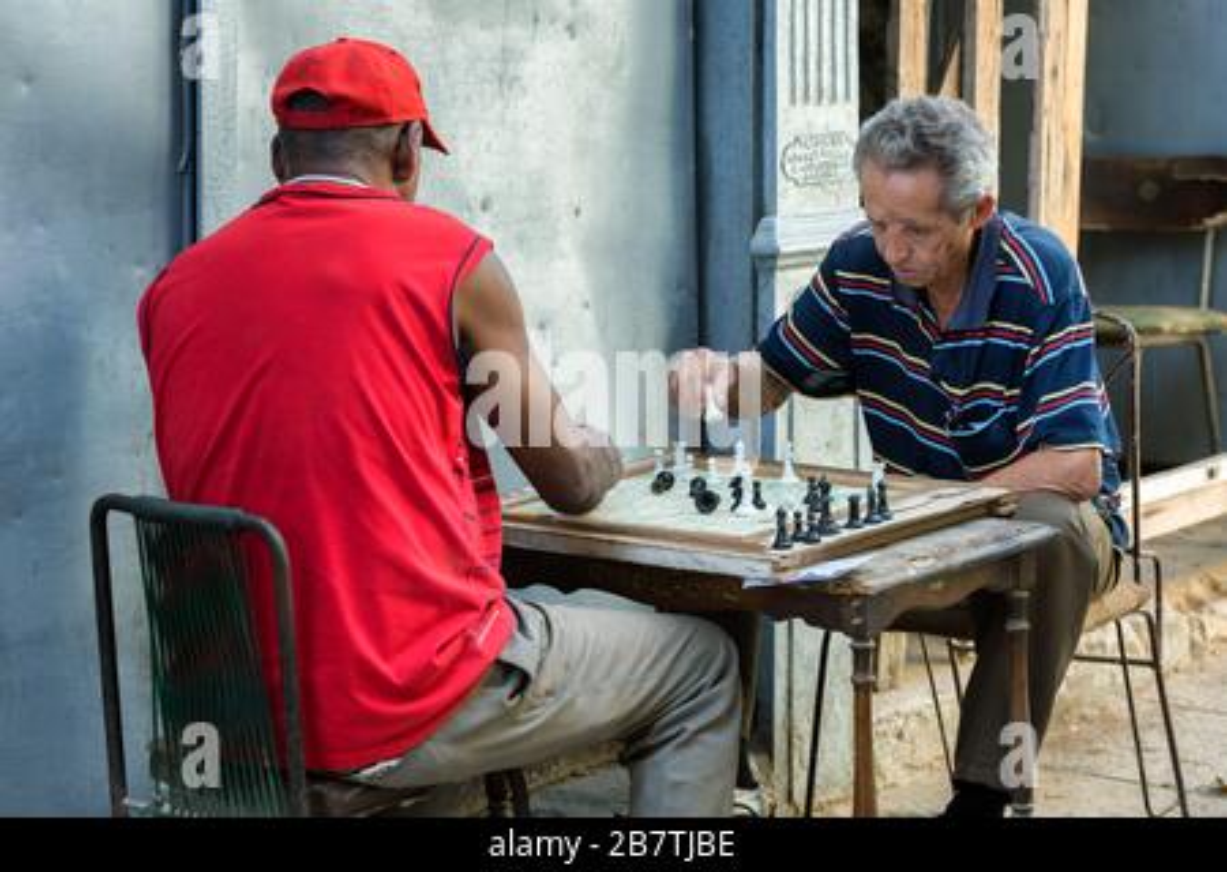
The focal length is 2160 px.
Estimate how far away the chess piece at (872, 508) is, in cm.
373.6
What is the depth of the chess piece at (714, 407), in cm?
450.0
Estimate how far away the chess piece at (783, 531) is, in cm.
353.2
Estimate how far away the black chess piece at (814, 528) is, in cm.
358.4
